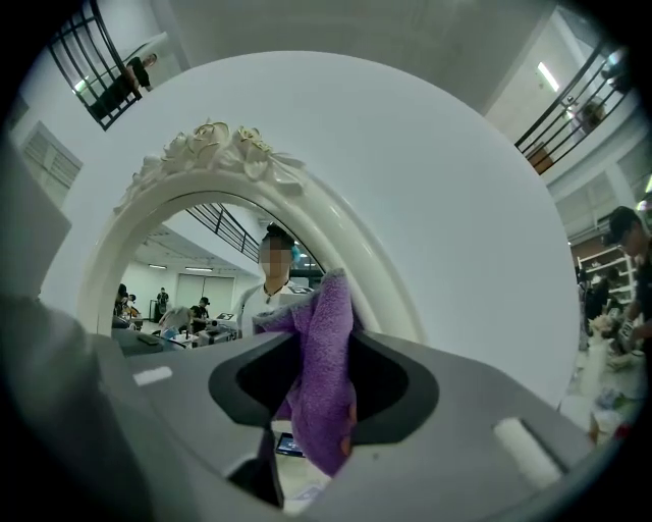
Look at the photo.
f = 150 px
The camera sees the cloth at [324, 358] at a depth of 91 millimeters.
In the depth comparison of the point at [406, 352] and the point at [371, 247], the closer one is the point at [406, 352].
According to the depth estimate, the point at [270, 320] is 106 millimeters from the camera.
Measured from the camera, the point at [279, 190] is 126 millimeters away.
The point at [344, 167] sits 145 millimeters from the camera.
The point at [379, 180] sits 144 millimeters from the camera.
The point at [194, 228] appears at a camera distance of 2536 millimeters.
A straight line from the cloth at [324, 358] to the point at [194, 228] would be 3679 millimeters long.
